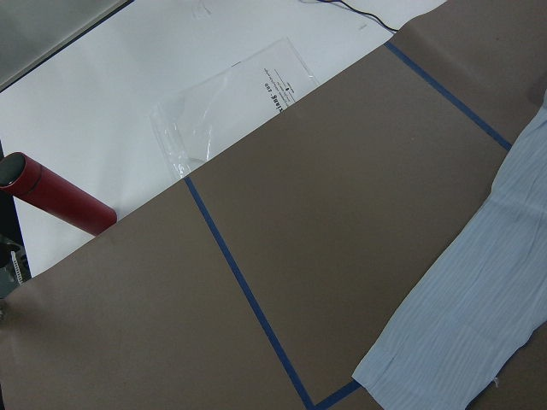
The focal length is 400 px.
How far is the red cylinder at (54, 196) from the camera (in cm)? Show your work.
True span ~ 6.0 cm
Edge pixels: (48, 212), (63, 179)
Apparent span = sqrt((63 - 48)**2 + (212 - 179)**2) = 36 px
Depth = focal length * true span / apparent span = 400 * 6.0 / 36 = 66.7 cm
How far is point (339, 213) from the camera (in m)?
0.560
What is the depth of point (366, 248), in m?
0.529
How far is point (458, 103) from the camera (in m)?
0.576
